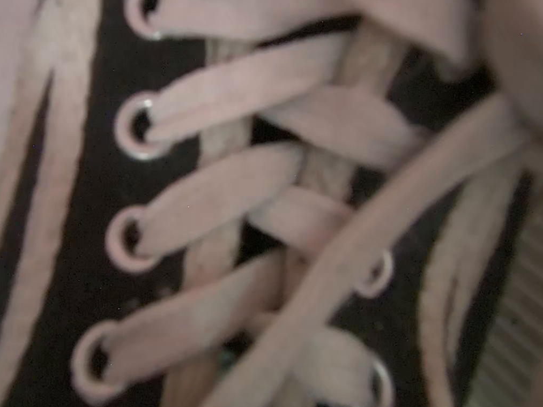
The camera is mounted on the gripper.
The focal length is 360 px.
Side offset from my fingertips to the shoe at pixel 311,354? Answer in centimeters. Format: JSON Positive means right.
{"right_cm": 1.3}

